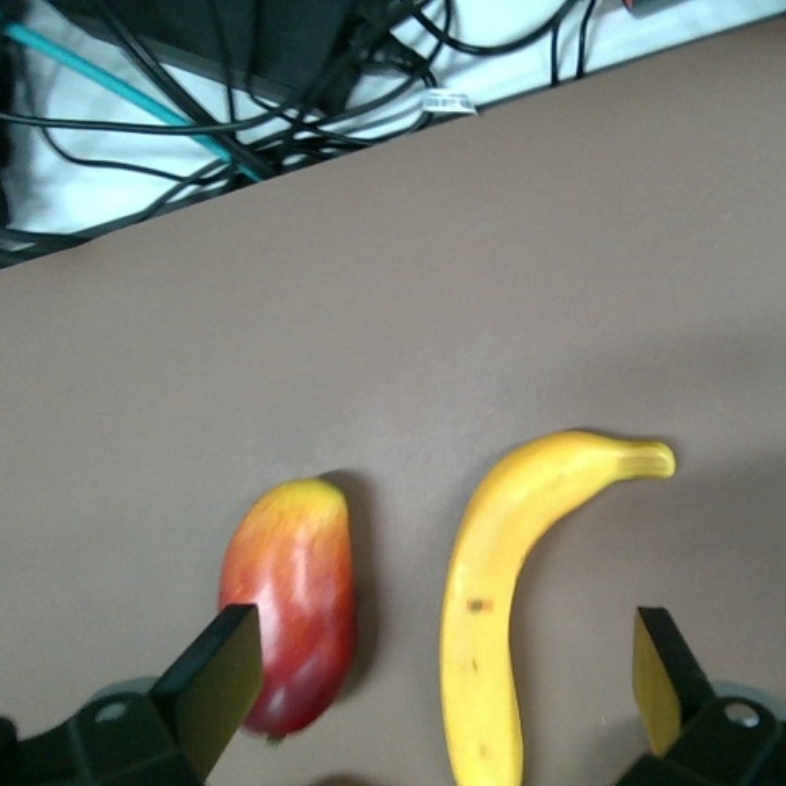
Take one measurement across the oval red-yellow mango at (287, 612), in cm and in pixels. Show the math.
True size ≈ 11.3 cm
Endpoints: (278, 487), (297, 732)
Size in pixels = √((297 − 278)² + (732 − 487)²) = 246 px
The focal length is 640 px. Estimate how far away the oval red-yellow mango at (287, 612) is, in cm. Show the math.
Distance from the camera = focal length × true size / size in pixels = 640 × 11.3 / 246 = 29.4 cm
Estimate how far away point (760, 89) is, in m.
0.311
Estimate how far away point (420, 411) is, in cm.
33.0
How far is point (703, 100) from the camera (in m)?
0.315
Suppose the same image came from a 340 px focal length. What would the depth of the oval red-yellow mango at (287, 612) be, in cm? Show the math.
Distance from the camera = focal length × true size / size in pixels = 340 × 11.3 / 246 = 15.6 cm
